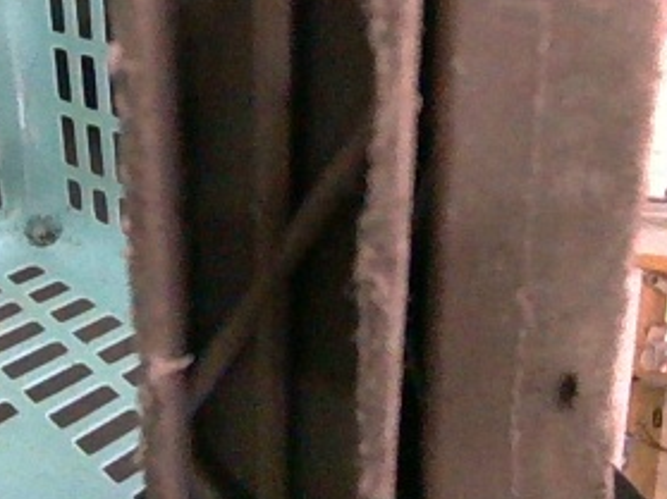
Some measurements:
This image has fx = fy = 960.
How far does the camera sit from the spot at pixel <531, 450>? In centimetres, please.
About 5.2 centimetres.
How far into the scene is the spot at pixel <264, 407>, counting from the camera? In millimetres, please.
About 55 millimetres.
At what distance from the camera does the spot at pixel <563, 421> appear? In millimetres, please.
About 51 millimetres.
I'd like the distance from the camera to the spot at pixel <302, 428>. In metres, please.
About 0.055 metres.
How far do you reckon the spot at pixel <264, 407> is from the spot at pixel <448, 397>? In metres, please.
About 0.011 metres.
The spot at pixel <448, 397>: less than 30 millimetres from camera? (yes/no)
No.
